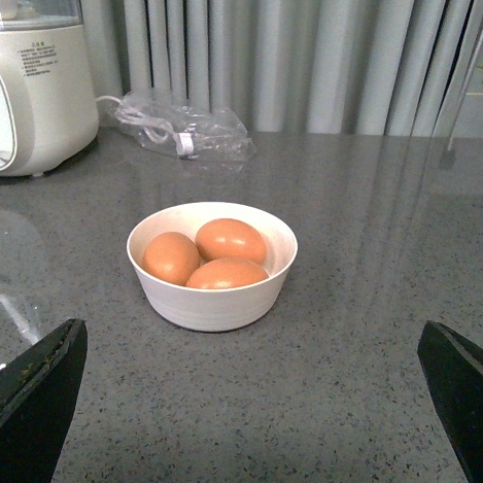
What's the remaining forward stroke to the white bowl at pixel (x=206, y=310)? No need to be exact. 0.13 m
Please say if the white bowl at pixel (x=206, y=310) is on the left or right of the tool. Left
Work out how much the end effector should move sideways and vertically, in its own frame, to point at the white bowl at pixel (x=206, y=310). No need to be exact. 0.01 m to the left, 0.10 m down
